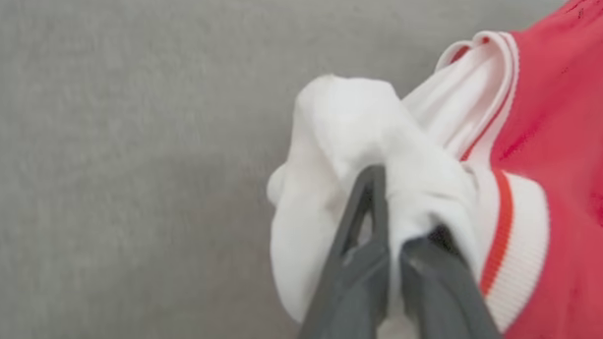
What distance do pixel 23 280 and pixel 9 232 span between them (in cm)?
1.9

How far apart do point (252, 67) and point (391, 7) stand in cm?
12.2

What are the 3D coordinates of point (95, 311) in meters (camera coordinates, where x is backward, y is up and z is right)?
(-0.177, -0.045, -0.066)

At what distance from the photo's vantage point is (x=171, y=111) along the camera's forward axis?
0.753ft

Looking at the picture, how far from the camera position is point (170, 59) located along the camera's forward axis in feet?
0.809

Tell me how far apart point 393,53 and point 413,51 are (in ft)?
0.051

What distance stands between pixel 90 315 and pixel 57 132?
0.252 feet

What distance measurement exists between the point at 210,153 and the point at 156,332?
0.075 meters

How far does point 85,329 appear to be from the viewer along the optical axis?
0.571ft

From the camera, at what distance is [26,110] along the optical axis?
213mm

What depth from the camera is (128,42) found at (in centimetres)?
24.7

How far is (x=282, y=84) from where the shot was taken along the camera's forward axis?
255mm

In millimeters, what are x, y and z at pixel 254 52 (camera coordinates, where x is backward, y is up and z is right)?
(-263, 63, -25)

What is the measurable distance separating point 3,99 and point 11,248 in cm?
6.6

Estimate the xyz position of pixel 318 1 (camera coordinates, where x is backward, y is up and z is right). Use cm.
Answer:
(-30.4, 10.8, 1.0)

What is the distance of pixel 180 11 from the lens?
0.268 meters

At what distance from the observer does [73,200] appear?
0.645 ft

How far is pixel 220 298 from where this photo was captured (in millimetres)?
188
